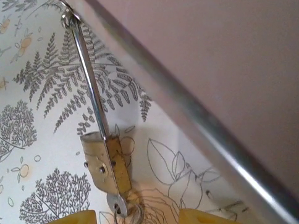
left/right shift for the key at (119, 203) (inches) = left by 0.3
